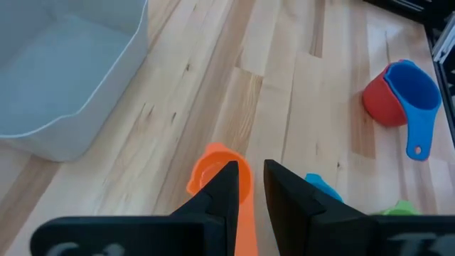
> Along the gripper's pointing direction, would the orange cup @ column 218, row 155 lie beyond a 20 cm advance? Return a boolean.
False
> How big is the sideways gap from the hand to the orange cup @ column 218, row 155, and which way? In centimeters, please.
2.2 to the left
